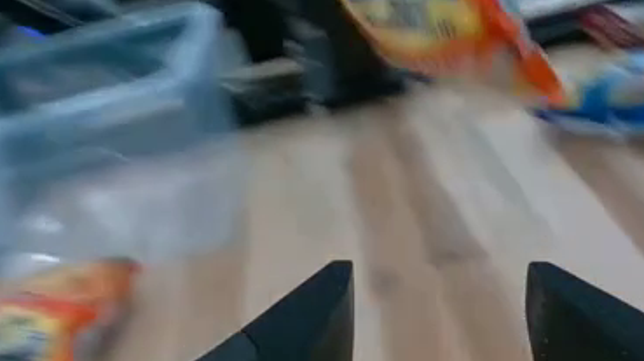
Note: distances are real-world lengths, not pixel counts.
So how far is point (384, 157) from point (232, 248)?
The straight-line distance between point (384, 157) and point (232, 248) is 16.7 centimetres.

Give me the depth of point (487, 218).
The distance between the camera and point (487, 218) comes out to 42.3 centimetres.

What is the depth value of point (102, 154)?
The range from the camera to point (102, 154) is 42.6 centimetres.

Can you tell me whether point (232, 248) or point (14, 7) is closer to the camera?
Weighing point (232, 248) against point (14, 7) for camera distance, the nearer is point (232, 248).

